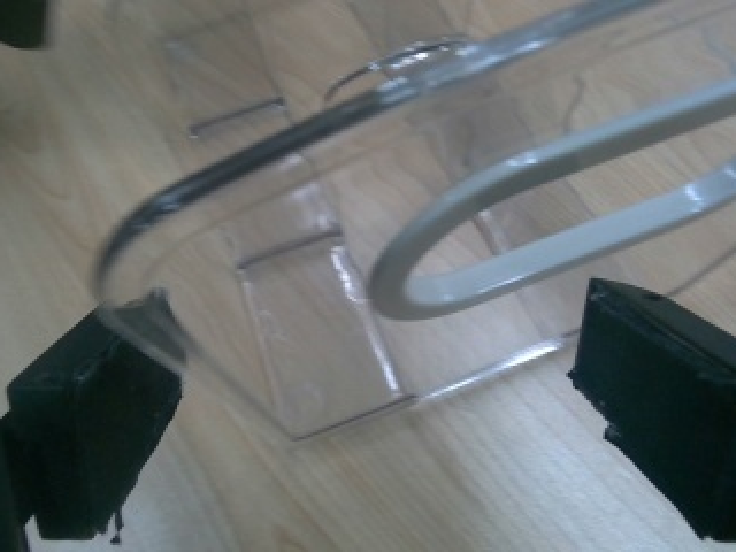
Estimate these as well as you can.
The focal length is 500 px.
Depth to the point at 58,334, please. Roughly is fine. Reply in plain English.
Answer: The camera is separated from the point at 58,334 by 20 centimeters.
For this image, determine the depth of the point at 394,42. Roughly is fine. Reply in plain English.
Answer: From where the picture was taken, the point at 394,42 is about 26 centimeters away.
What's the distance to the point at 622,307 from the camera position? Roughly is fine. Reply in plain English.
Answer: The distance between the lens and the point at 622,307 is 9 centimeters.
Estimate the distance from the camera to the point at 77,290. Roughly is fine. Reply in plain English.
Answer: The camera is separated from the point at 77,290 by 21 centimeters.
